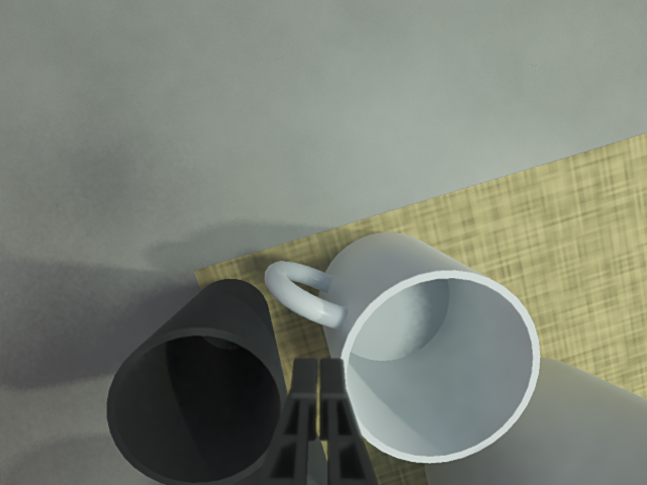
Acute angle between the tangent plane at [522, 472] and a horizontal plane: 82°
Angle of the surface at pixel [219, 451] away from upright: 6°
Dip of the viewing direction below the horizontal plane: 78°
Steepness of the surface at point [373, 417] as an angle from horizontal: 90°
